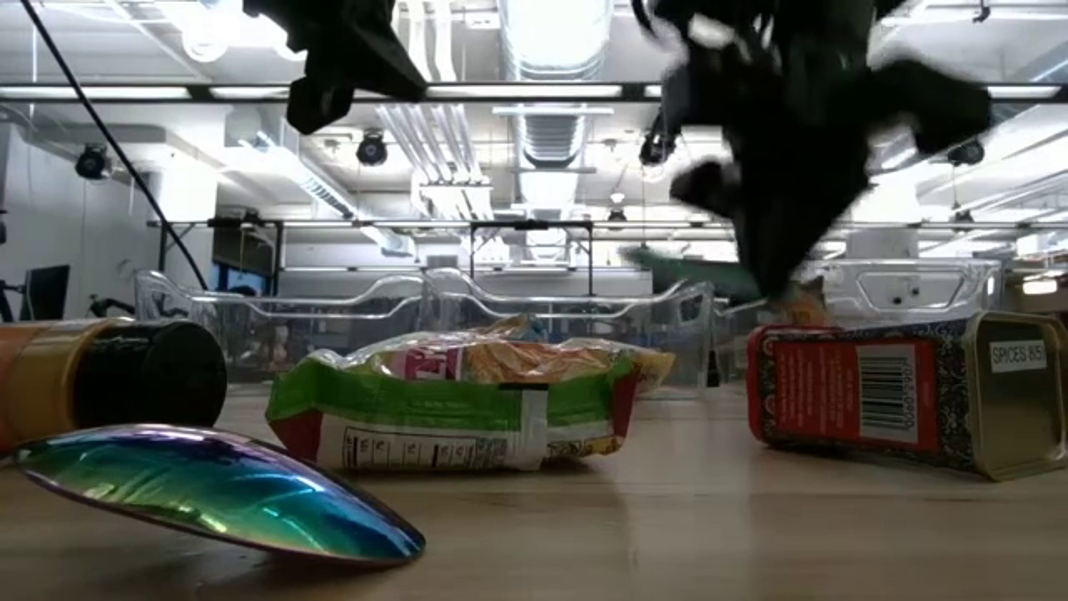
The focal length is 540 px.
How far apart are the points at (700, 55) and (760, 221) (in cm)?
10.1
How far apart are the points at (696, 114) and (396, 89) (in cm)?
23.3
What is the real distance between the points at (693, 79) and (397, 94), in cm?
23.7
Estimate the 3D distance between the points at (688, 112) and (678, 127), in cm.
2.0
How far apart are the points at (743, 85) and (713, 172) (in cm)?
9.4
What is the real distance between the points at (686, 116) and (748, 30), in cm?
5.5
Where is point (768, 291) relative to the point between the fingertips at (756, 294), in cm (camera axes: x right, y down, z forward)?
0.4, -0.2, -0.6
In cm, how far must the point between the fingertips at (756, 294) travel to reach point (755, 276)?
1.2
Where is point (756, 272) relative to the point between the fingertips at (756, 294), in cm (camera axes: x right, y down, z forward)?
-0.2, -1.2, -0.6
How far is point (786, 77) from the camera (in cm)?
28.9
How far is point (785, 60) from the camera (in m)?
0.284
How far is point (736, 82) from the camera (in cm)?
29.1
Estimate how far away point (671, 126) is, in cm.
32.7
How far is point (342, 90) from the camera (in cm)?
49.2
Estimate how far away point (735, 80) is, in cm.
28.6
